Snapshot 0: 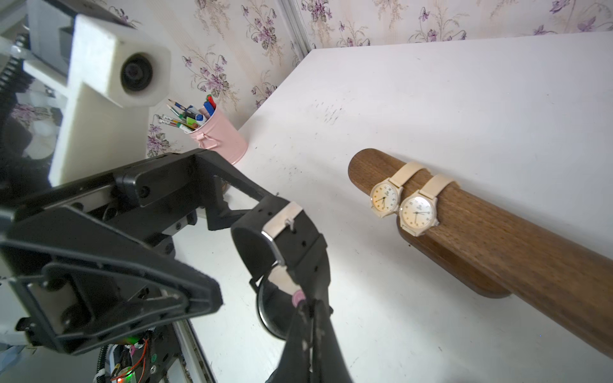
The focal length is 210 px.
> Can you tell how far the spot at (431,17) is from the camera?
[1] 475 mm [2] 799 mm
1
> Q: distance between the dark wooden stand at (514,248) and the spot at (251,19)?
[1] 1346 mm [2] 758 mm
2
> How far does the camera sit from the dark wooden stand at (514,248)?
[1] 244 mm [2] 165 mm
2
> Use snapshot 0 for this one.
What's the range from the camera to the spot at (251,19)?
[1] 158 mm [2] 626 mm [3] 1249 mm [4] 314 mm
2
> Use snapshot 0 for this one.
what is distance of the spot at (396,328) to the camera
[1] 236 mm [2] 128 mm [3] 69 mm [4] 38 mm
1
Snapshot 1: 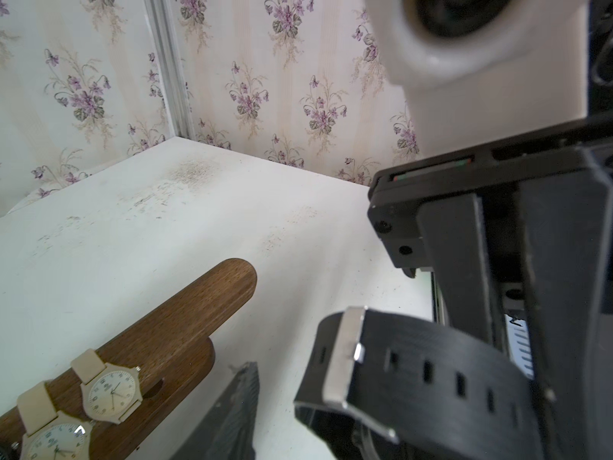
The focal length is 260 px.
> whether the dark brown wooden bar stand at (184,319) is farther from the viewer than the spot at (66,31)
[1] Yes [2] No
2
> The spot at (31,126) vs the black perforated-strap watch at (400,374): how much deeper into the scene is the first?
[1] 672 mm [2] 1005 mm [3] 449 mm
3
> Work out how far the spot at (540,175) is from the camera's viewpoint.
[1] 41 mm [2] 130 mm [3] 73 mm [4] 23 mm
3
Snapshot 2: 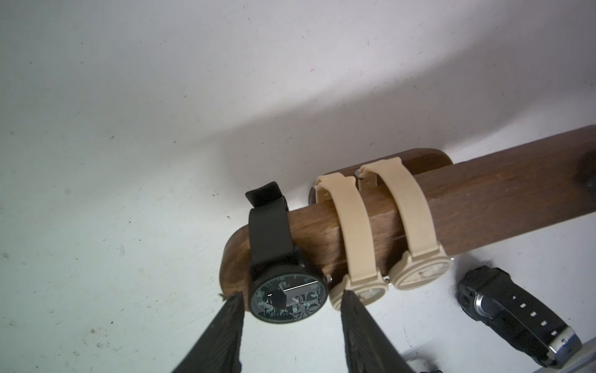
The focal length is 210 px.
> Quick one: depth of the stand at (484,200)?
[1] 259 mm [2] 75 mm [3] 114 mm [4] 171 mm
3
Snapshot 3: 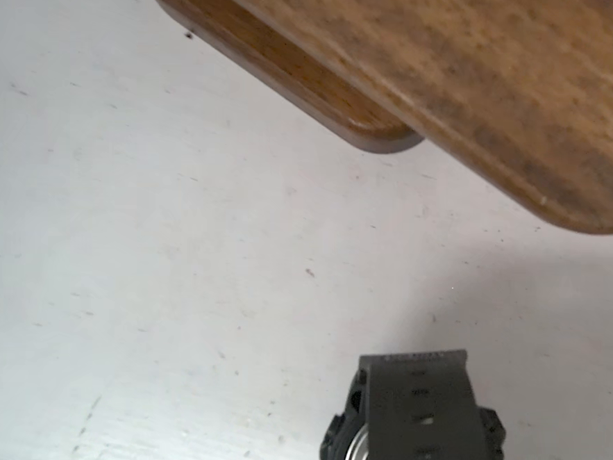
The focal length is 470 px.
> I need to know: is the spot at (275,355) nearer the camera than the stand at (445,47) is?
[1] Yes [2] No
2
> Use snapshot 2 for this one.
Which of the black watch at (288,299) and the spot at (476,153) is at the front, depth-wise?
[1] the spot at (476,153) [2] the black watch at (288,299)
2
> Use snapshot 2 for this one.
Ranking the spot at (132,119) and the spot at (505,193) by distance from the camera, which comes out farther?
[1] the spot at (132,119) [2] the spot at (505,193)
1
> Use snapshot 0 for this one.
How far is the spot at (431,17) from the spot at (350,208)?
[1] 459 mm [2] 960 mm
1
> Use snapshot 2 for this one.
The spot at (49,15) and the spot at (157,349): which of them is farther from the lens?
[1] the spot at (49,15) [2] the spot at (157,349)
2
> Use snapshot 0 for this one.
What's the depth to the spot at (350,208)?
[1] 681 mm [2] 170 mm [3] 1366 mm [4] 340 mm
4
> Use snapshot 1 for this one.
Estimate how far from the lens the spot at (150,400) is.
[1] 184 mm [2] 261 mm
2
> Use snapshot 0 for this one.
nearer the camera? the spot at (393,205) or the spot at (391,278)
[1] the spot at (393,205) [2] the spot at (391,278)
1
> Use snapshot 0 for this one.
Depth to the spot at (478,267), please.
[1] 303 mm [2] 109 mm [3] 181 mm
3
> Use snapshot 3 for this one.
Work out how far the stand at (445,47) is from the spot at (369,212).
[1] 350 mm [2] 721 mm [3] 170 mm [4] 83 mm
4
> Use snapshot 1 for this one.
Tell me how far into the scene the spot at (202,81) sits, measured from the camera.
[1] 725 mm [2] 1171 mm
1
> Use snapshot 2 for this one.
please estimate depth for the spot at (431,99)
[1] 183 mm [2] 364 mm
1
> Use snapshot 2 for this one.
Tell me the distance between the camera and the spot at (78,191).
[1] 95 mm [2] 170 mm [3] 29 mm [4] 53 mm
2
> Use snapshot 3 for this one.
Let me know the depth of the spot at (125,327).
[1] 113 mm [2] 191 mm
2
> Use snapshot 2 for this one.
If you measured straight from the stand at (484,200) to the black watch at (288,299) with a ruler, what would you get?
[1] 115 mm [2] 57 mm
1
